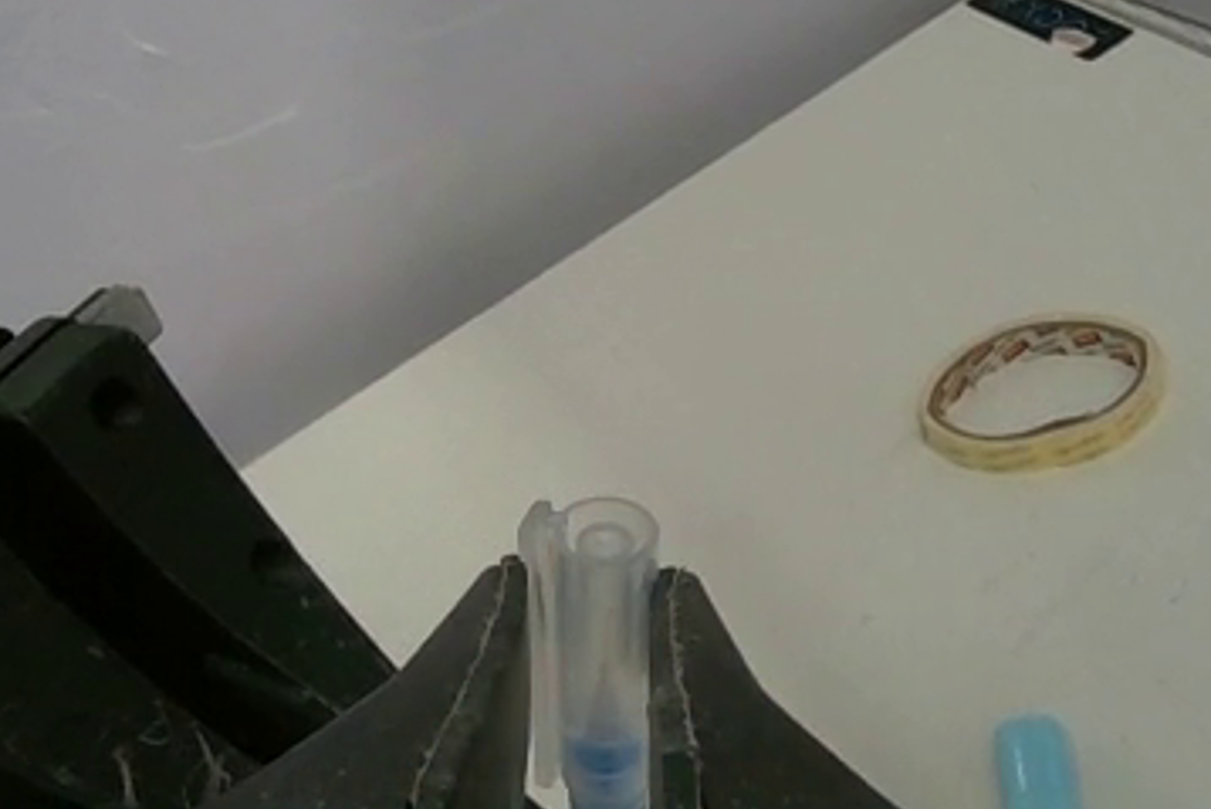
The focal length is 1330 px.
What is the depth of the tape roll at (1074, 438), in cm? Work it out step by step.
Real size ≈ 10.2 cm
Edges: (922, 404), (1161, 380)
Size in the image = √((1161 - 922)² + (404 - 380)²) = 240 px
Distance = focal length · real size / size in the image = 1330 · 10.2 / 240 = 56.5 cm
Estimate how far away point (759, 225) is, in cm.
73.6
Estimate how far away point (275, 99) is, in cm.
68.6
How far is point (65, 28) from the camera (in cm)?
61.9
